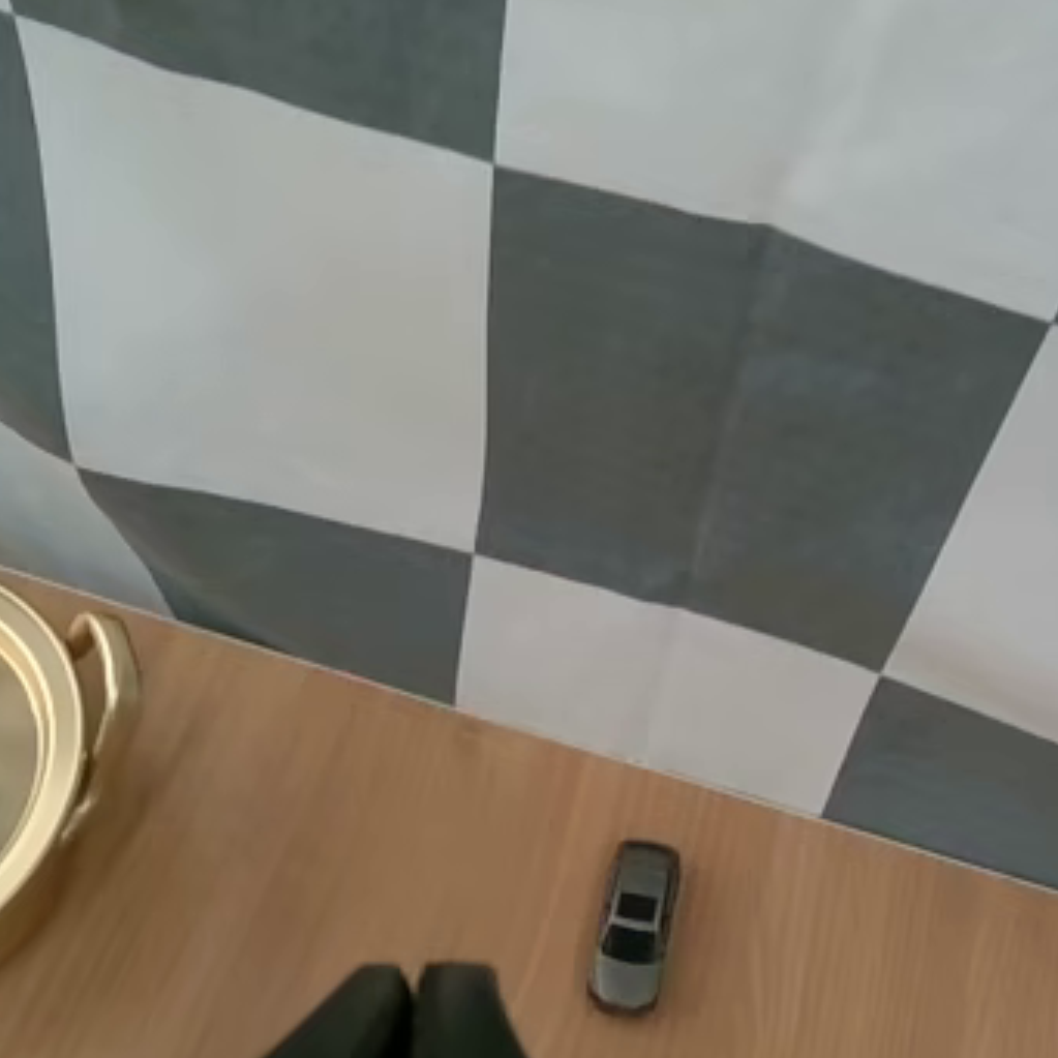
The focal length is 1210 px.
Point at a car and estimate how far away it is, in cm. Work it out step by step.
Pixel: (634, 932)
Edge pixels: (619, 1009), (652, 845)
Apparent size = √((652 − 619)² + (1009 − 845)²) = 167 px
True size ≈ 6.1 cm
Distance = focal length × true size ÷ apparent size = 1210 × 6.1 ÷ 167 = 44.2 cm
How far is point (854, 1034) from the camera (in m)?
0.44
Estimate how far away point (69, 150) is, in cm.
37.2
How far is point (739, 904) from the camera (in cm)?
46.7
